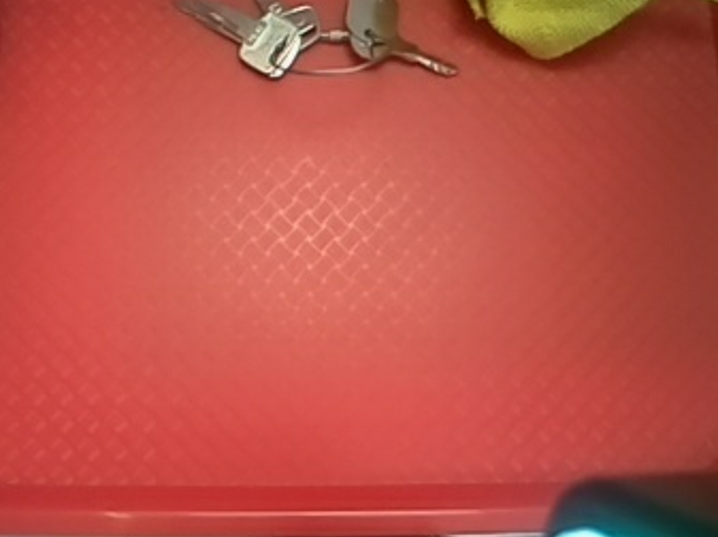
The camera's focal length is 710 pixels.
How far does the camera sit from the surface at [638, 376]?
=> 11.9 inches
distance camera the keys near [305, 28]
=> 12.4 inches
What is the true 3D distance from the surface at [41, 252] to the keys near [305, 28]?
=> 5.9 inches
